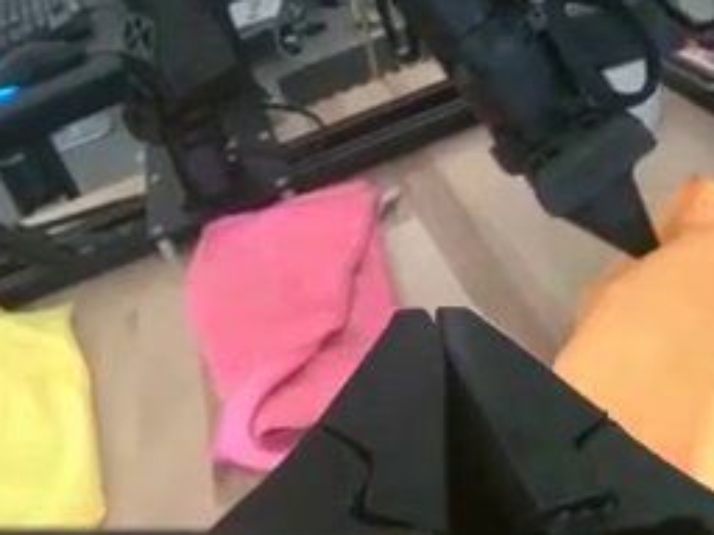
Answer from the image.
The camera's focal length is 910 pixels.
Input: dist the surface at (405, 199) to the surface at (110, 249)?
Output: Approx. 24.8 cm
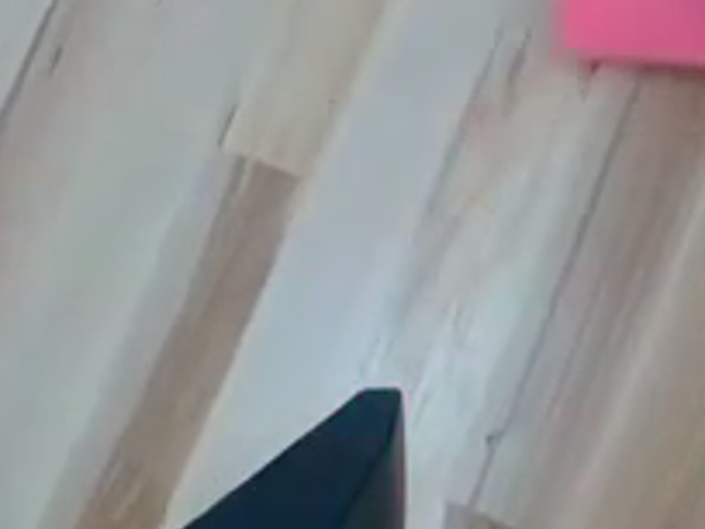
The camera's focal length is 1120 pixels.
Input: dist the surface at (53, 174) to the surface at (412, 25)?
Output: Approx. 14.9 cm
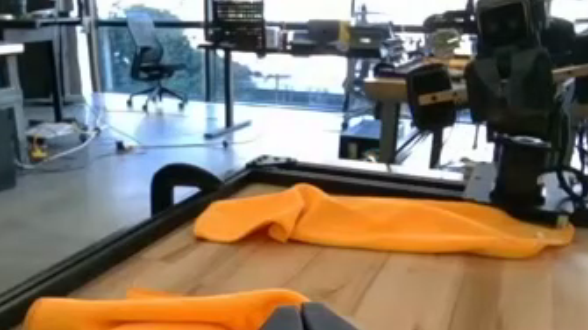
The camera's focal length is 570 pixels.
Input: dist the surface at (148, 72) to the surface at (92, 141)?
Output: Approx. 100.2 cm
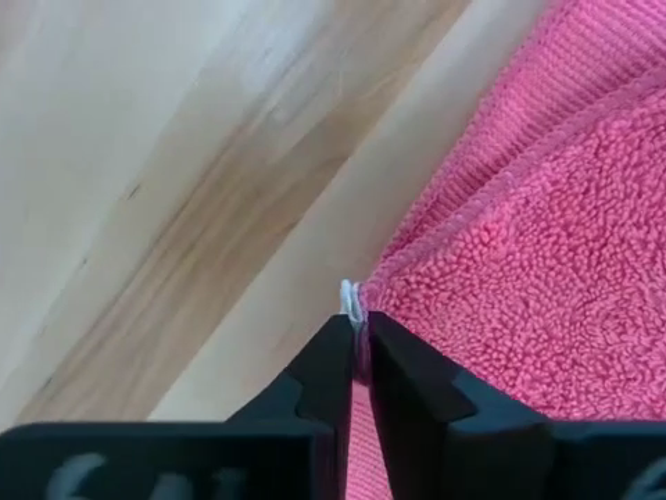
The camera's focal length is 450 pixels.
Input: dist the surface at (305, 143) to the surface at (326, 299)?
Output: Approx. 4.4 cm
